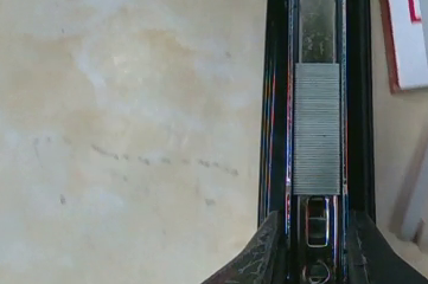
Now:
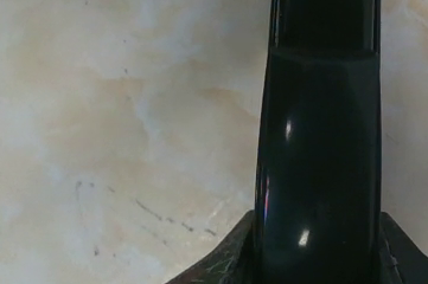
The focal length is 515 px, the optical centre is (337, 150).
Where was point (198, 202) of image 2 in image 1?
[149, 136]
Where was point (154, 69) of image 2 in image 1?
[88, 23]
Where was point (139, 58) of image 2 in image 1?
[72, 17]
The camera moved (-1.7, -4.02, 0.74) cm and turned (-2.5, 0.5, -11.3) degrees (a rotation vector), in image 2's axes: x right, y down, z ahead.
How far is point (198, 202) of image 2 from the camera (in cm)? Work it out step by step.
In image 1: (149, 136)
Lens distortion: small
Without the rotation = (149, 136) rotated by (2.5, -0.5, 11.3) degrees = (152, 76)
Disparity in y = 76 - 202 = -126 px
Pixels from centre = 76 - 150 = -74 px
Depth = (focal length * move down - pixels from centre * move ahead) / disparity = (515 * (-4.02) - (-74) * 0.74) / (-126) = (-2070.3 - (-54.76)) / (-126) = -2015.54 / (-126) = 16.0 cm
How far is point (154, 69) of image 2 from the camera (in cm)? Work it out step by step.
In image 1: (88, 23)
Lens distortion: small
Without the rotation = (88, 23) rotated by (2.5, -0.5, 11.3) degrees = (111, -49)
Disparity in y = -49 - 69 = -118 px
Pixels from centre = -49 - 150 = -199 px
Depth = (focal length * move down - pixels from centre * move ahead) / disparity = (515 * (-4.02) - (-199) * 0.74) / (-118) = (-2070.3 - (-147.26)) / (-118) = -1923.04 / (-118) = 16.3 cm
